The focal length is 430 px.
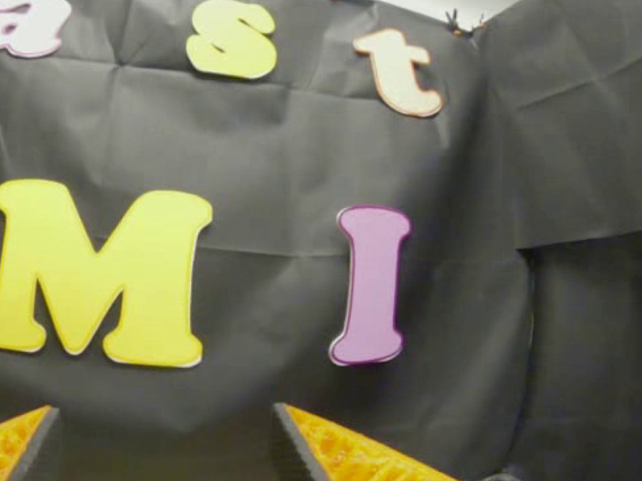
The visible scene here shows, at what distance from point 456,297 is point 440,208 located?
21.1 centimetres

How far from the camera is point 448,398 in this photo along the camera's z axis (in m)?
0.843

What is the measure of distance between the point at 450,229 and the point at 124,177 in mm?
673

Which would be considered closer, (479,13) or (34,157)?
(34,157)

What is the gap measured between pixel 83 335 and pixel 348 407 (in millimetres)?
495

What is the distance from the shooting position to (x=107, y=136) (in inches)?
24.84

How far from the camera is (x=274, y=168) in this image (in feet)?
2.489

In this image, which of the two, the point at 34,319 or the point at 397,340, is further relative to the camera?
the point at 397,340

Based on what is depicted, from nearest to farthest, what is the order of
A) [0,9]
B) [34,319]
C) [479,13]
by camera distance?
[34,319]
[0,9]
[479,13]

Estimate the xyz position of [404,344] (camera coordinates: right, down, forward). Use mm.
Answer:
(174, 224, 802)

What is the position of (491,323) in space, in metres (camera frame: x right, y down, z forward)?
(0.408, 0.205, 0.906)

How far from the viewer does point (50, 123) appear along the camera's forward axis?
58.2cm

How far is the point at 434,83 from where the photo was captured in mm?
1011

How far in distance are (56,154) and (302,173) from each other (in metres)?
0.444

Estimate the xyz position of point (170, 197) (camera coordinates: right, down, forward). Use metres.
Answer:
(-0.240, -0.081, 0.645)

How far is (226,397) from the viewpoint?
0.612 m

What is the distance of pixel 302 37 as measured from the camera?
916 mm

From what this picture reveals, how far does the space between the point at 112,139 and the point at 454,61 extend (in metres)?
0.957

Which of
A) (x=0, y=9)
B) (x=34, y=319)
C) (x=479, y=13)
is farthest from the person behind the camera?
(x=479, y=13)

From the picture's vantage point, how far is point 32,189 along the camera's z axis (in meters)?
0.538

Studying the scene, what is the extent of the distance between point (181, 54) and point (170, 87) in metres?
0.105

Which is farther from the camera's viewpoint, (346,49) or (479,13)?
(479,13)

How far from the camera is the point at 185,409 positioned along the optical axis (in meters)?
0.582
